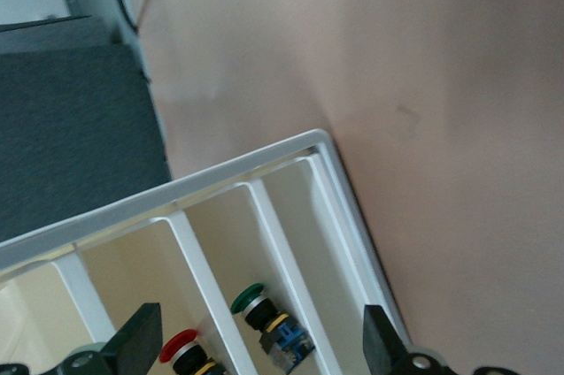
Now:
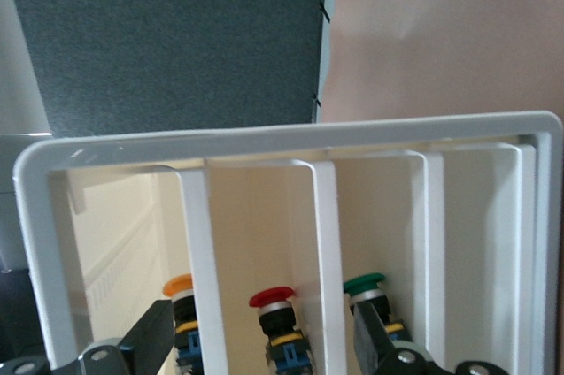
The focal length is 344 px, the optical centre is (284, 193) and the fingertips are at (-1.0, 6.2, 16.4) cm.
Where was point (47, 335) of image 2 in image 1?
out of view
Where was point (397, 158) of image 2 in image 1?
[231, 191]
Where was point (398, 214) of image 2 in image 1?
[251, 232]
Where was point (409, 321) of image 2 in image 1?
[291, 308]
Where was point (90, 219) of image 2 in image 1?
out of view
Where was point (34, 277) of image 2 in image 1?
out of view
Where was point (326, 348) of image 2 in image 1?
[235, 364]
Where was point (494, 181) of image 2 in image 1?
[306, 184]
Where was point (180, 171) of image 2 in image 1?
[54, 259]
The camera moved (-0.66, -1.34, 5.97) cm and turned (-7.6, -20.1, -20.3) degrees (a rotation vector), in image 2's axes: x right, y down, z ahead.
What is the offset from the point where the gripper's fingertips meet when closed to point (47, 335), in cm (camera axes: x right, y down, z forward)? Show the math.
In image 1: out of view, so can't triangulate
Estimated depth ≈ 15.0 cm
Right of the camera ≈ -10.5 cm
Down from the camera ≈ 6.3 cm
Offset = (right, down, depth) − fingertips = (-10.5, 6.3, 15.0) − (-1.0, 6.2, 16.4) = (-9.5, 0.1, -1.4) cm
Would the fingertips close on that exact spot? no
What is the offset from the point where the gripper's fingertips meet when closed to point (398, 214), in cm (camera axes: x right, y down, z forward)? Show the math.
In image 1: (251, 232)
Lens distortion: small
Without the rotation = (251, 232) rotated by (7.6, 20.1, 20.3) degrees = (367, 195)
Disparity in x = 367 − 398 = -31 px
Pixels from centre = 367 − 284 = 83 px
Depth = (focal length × move right − pixels from centre × move ahead) / disparity = (344 × (-0.66) − 83 × 5.97) / (-31) = (-227.04 − 495.51) / (-31) = -722.55 / (-31) = 23.3 cm
Right of the camera = (x − centre x) × depth / focal length = (398 − 284) × 23.3 / 344 = 7.7 cm
Down from the camera = (y − centre y) × depth / focal length = (214 − 193) × 23.3 / 344 = 1.4 cm
Offset = (right, down, depth) − fingertips = (7.7, 1.4, 23.3) − (-1.0, 6.2, 16.4) = (8.7, -4.8, 6.9) cm
Would the fingertips close on that exact spot? no
